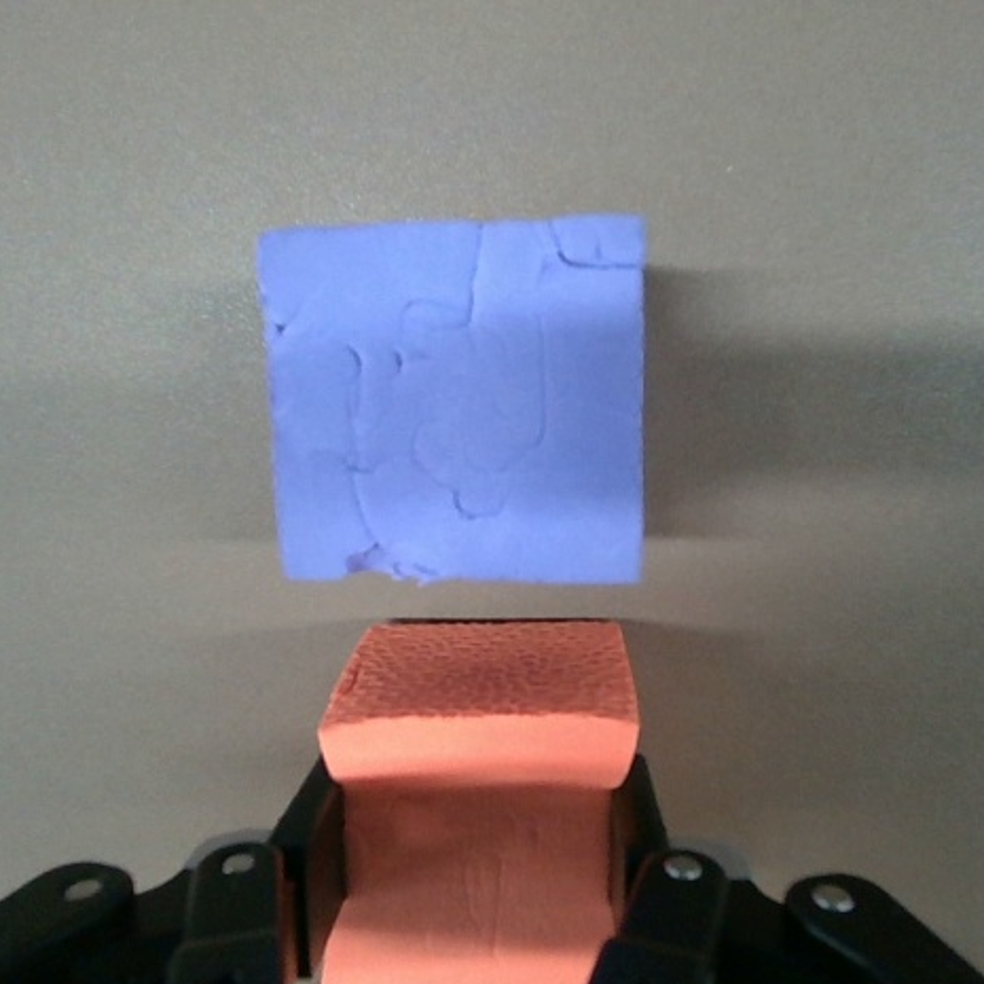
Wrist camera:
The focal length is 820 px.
### From this photo, how wide is the purple-blue cube near x=462, y=403?
0.060 meters

### distance camera the orange block near x=475, y=718
0.144 meters

